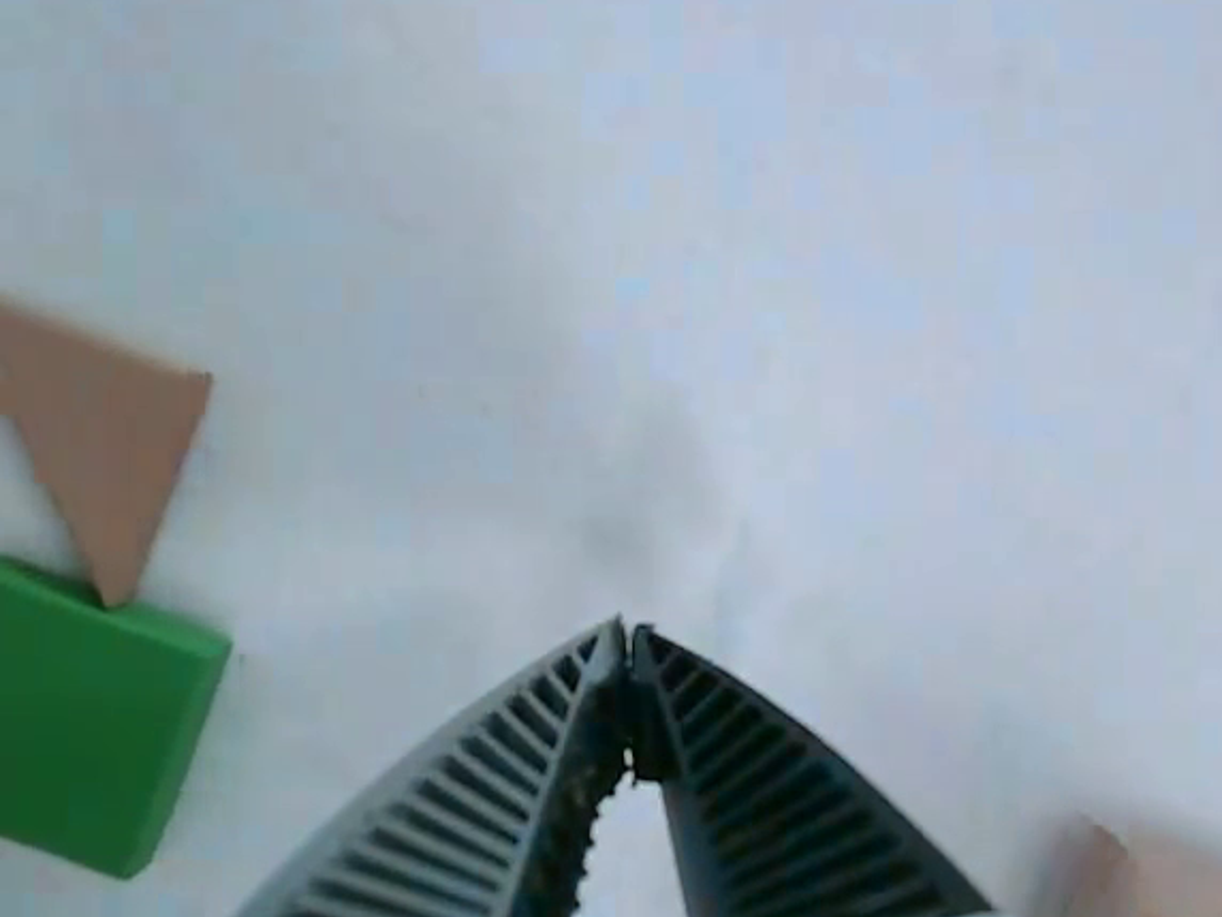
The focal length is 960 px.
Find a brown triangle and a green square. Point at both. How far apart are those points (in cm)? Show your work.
Brown triangle: pixel (107, 417), depth: about 12.9 cm
Green square: pixel (107, 691), depth: about 13.1 cm
Offset in the image plane: about 3.7 cm
Depth offset = 13.1 - 12.9 = 0.2 cm
Straight-line distance = sqrt(offset in the image plane^2 + depth offset^2) = sqrt(3.7^2 + 0.2^2) = 3.7 cm
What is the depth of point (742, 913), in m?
0.085
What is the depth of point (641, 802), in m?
0.147
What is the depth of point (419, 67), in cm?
13.5
